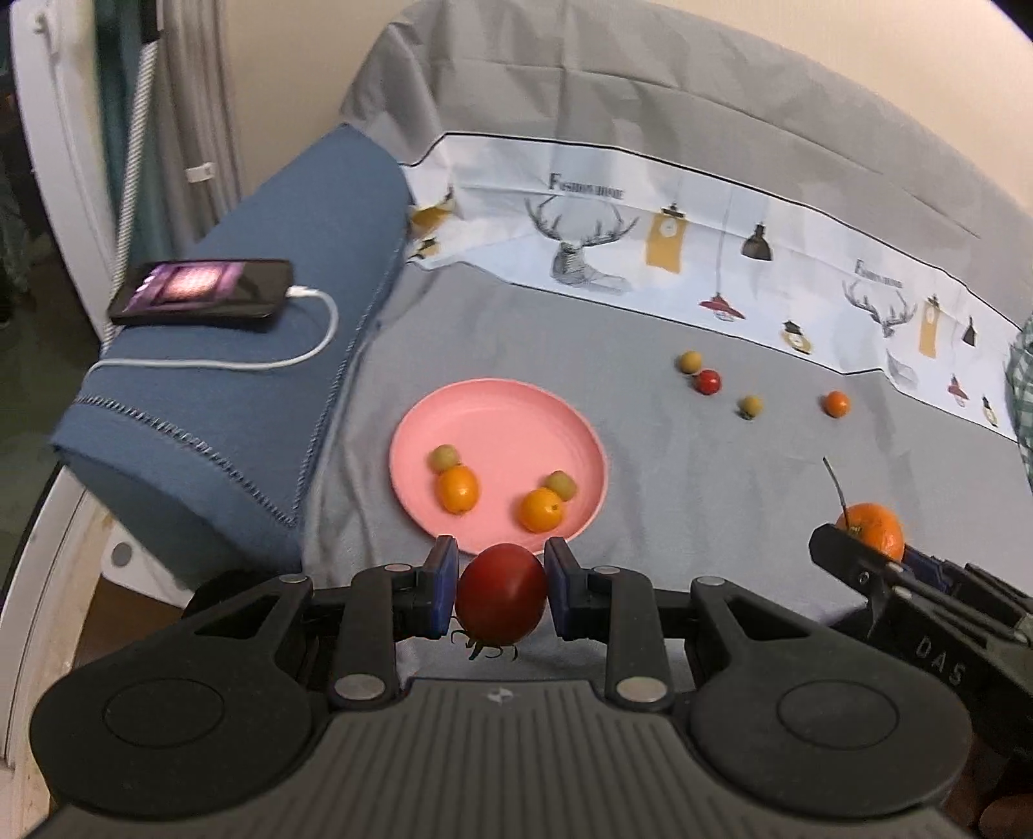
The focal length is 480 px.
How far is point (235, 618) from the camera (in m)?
0.077
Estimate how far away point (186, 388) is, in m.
0.277
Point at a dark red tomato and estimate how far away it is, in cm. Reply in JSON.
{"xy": [500, 596], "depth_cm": 12.6}
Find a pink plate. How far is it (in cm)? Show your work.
Pixel: (514, 432)
Opposite edges: (389, 467), (607, 464)
Size in the image = sqrt((607 - 389)^2 + (467 - 464)^2) = 218 px
Real size: about 20.2 cm
Distance from the camera = focal length * real size / size in the image = 480 * 20.2 / 218 = 44.5 cm
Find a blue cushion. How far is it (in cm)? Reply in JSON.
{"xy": [202, 461], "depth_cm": 26.3}
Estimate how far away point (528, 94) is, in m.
0.601
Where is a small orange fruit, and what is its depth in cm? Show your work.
Pixel: (457, 488)
Opposite edges: (448, 468), (466, 511)
Size in the image = sqrt((466 - 448)^2 + (511 - 468)^2) = 47 px
Real size: about 4.0 cm
Distance from the camera = focal length * real size / size in the image = 480 * 4.0 / 47 = 40.9 cm
